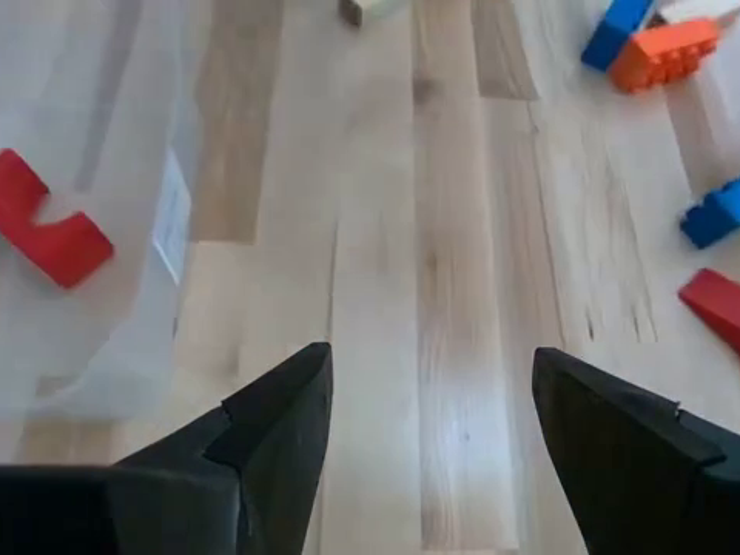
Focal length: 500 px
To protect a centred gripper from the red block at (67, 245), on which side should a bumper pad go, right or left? Left
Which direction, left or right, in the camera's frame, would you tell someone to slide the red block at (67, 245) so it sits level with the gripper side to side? Right
